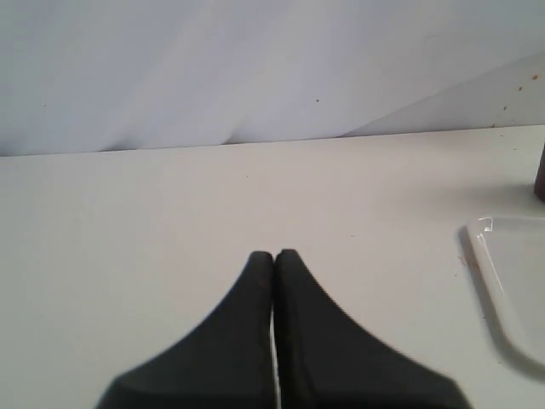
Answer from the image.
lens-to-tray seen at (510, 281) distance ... 37.7 cm
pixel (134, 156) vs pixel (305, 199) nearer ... Pixel (305, 199)
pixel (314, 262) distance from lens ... 42.1 cm
